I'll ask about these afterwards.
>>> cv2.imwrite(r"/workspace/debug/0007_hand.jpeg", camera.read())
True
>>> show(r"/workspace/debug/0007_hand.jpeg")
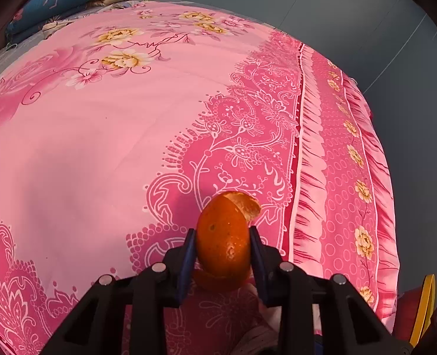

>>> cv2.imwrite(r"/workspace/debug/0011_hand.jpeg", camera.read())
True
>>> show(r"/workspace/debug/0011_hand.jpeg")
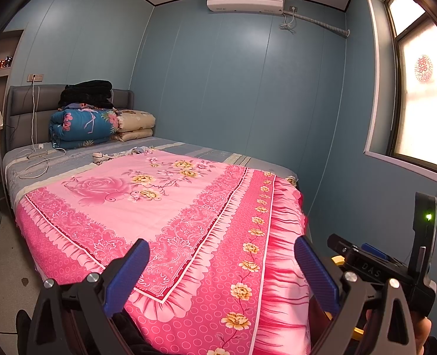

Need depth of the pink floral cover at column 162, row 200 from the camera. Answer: 69.3 cm
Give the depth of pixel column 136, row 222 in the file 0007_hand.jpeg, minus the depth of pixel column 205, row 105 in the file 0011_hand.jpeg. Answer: -183.9 cm
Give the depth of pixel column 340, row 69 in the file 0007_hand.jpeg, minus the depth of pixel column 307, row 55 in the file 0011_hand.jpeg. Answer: -42.1 cm
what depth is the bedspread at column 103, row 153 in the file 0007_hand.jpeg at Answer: 14.0 cm
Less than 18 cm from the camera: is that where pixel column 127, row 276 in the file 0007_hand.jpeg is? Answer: Yes
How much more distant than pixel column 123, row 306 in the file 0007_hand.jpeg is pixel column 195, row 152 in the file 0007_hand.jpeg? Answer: 10.8 cm
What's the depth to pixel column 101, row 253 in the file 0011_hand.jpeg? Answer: 34.5 cm
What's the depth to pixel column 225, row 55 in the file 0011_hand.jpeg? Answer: 172.7 cm
